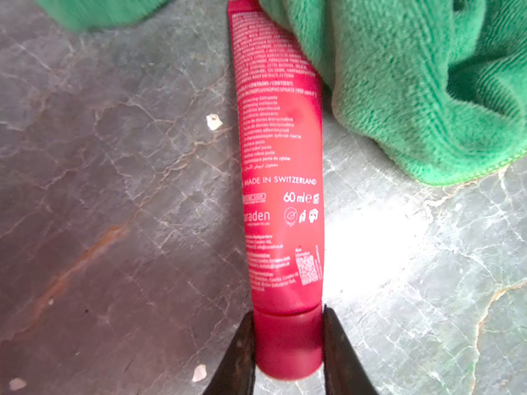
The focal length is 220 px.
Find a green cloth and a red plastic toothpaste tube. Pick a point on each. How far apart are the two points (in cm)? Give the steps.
Green cloth: at (478, 56), depth ≈ 9.8 cm
Red plastic toothpaste tube: at (278, 84), depth ≈ 8.4 cm
Offset in the image plane ≈ 9.0 cm
Depth offset = 9.8 - 8.4 = 1.4 cm
Total distance = √(offset in the image plane² + depth offset²) = √(9.0² + 1.4²) = 9.1 cm
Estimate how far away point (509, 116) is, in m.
0.09
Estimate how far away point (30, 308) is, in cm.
10.0
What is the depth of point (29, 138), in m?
0.10
